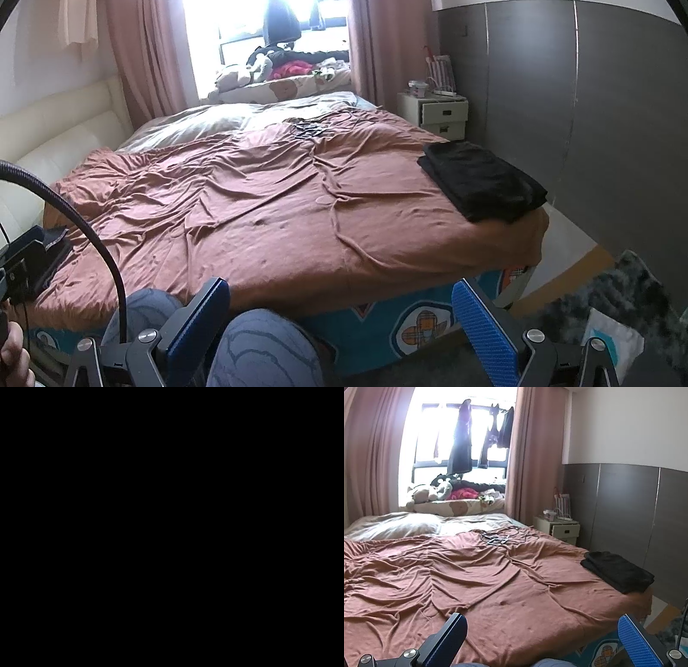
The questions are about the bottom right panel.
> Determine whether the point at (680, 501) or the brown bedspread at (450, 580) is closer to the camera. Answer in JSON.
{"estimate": "brown bedspread at (450, 580)"}
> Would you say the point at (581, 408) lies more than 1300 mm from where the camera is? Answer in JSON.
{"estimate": true}
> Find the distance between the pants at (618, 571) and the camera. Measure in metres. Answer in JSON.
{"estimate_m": 0.664}
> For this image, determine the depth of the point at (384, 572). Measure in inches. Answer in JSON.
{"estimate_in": 24.9}
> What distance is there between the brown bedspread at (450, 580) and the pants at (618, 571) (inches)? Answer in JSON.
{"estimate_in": 26.8}
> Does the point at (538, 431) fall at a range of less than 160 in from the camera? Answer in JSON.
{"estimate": true}
